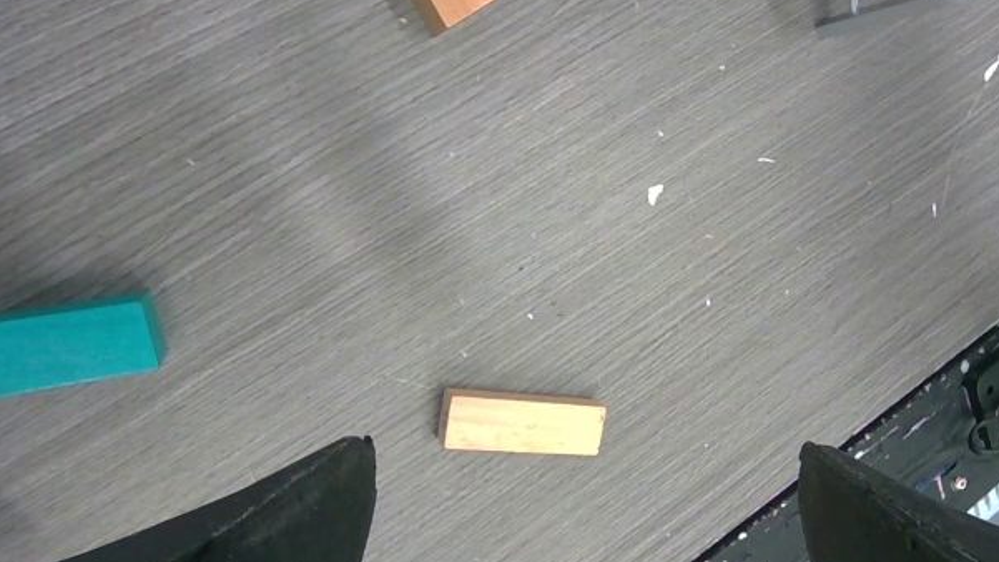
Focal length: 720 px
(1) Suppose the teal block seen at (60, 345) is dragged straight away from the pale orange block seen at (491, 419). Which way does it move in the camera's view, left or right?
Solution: left
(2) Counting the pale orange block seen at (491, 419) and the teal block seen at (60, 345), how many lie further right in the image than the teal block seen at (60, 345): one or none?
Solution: one
